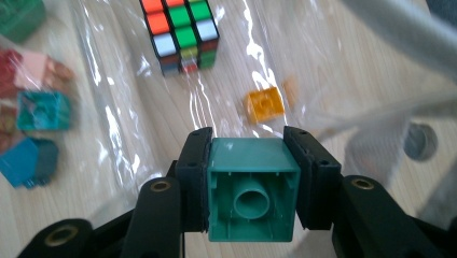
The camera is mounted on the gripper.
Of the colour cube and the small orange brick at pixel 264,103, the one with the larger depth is the small orange brick.
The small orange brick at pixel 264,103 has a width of 3.7 cm.
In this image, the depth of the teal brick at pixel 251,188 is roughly 8.5 cm.
